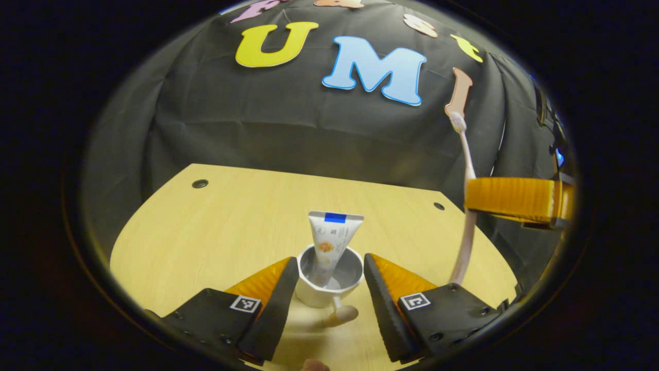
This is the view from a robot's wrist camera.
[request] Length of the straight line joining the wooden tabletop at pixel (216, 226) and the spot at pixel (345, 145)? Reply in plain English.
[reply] About 51.5 centimeters, straight-line.
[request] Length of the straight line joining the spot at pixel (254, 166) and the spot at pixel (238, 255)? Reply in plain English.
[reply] About 47.5 centimeters, straight-line.
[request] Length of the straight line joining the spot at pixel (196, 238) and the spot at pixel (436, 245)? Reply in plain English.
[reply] About 57.2 centimeters, straight-line.
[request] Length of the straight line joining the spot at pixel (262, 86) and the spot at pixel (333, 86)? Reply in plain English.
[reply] About 25.9 centimeters, straight-line.
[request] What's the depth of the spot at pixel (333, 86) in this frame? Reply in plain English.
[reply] Close to 47.1 centimeters.
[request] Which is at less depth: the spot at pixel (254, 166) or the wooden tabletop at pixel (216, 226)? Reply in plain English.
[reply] Closer: the wooden tabletop at pixel (216, 226)
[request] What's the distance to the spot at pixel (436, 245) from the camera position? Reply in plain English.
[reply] It's about 35.9 centimeters away.
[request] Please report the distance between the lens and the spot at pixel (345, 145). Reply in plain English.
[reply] That's 59.6 centimeters.
